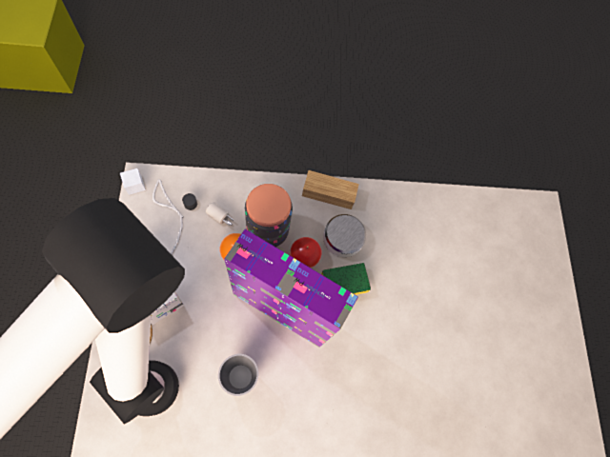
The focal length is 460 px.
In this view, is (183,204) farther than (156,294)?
Yes

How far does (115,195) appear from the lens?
189.3 centimetres

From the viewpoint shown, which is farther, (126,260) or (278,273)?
(278,273)

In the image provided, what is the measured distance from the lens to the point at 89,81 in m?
2.071

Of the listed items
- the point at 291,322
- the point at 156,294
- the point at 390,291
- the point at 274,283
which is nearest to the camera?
the point at 156,294

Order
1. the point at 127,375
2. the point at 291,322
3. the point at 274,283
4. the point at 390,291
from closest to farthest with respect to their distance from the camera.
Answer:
the point at 127,375 < the point at 274,283 < the point at 291,322 < the point at 390,291

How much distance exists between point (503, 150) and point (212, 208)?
168.8cm

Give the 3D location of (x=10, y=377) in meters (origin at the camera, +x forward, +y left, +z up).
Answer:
(0.341, 0.219, -0.111)

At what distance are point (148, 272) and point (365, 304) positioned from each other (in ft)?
2.121

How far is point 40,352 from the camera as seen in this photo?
1.108 feet

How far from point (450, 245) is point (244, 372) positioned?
0.497 metres

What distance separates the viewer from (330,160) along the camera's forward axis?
6.702 ft

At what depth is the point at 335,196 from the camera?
947mm

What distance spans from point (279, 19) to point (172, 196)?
1.671 meters

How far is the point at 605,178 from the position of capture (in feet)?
7.032

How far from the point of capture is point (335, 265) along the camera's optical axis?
36.78 inches

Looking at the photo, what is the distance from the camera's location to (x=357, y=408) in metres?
0.842

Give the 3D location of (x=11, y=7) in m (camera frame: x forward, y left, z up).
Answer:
(1.815, 1.163, 0.879)

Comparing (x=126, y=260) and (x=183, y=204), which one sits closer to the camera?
(x=126, y=260)

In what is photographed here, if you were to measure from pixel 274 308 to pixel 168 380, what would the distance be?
0.226m

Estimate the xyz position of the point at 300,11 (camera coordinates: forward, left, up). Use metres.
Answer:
(2.327, 0.022, 1.103)

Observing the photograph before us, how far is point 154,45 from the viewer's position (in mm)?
2173

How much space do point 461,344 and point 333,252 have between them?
31.0 cm
